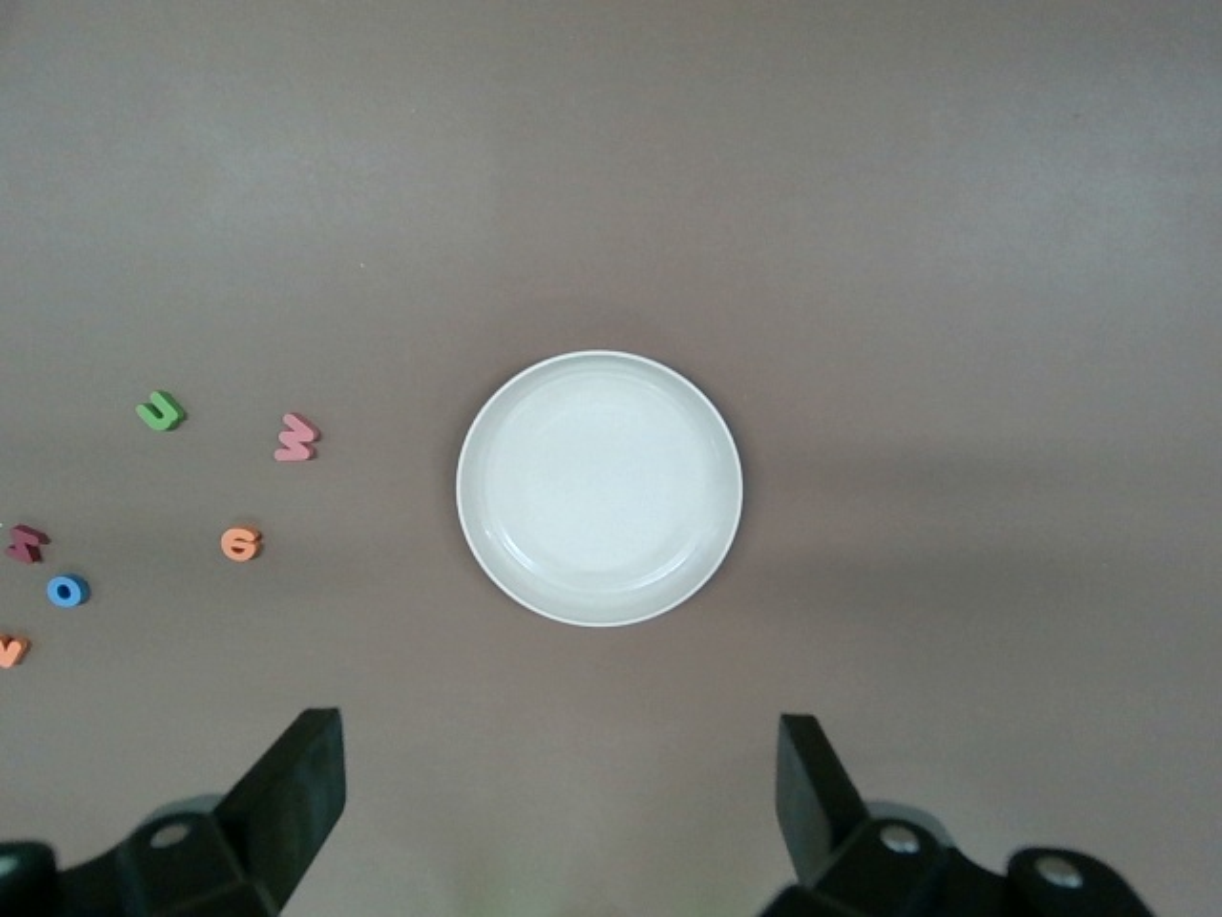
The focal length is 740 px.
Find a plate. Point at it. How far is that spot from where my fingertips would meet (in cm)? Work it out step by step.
Where the fingertips would meet: pixel (567, 730), depth ≈ 16.4 cm
Plate: pixel (600, 472), depth ≈ 53.0 cm
Forward = object depth - fingertip depth = 53.0 - 16.4 = 36.6 cm
Right of the fingertips ≈ 0.0 cm
Down from the fingertips ≈ -5.2 cm
Distance = sqrt(forward^2 + right^2 + down^2) = sqrt(36.6^2 + 0.0^2 + (-5.2)^2) = 37.0 cm
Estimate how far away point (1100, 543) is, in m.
0.540
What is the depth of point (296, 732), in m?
0.136
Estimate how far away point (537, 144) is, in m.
0.483
